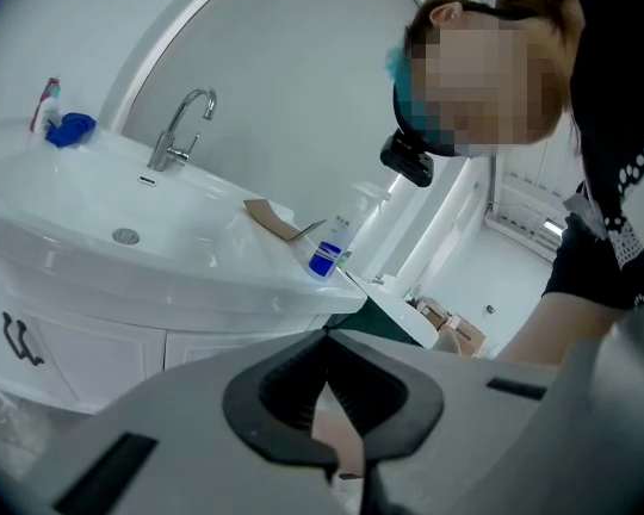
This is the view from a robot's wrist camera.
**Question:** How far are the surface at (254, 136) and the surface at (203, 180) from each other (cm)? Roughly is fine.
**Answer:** The distance of the surface at (254, 136) from the surface at (203, 180) is about 34 centimeters.

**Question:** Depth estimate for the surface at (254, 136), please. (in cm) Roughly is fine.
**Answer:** The surface at (254, 136) lies at roughly 65 centimeters from the camera.

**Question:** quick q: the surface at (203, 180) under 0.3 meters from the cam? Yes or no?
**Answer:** no

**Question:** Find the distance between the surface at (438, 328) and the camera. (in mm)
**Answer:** Looking through the camera, the surface at (438, 328) is about 2366 millimeters away.

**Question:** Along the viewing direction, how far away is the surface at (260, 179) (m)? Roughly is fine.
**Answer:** The range from the camera to the surface at (260, 179) is 0.78 meters.

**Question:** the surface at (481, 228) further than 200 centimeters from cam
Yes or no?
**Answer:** yes

